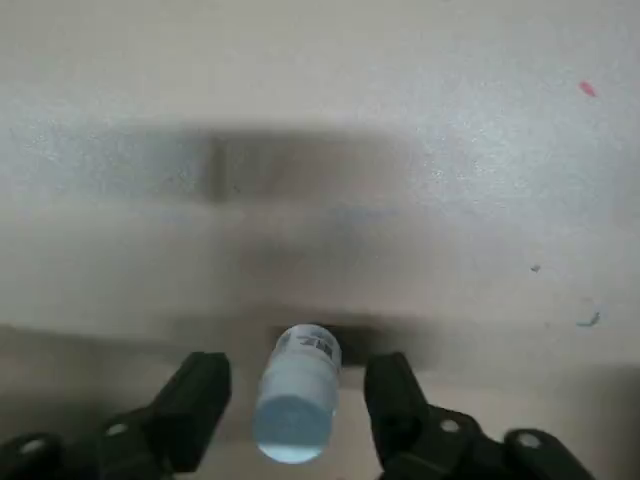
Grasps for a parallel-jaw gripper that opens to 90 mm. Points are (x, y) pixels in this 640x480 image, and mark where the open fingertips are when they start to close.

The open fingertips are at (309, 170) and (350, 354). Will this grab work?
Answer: No

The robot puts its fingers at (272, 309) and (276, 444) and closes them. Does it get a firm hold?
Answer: Yes

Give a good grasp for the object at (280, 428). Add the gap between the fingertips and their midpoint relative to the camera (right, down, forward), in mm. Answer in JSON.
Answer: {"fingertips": [[241, 366], [362, 394]], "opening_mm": 53, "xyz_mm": [-9, 58, 164]}

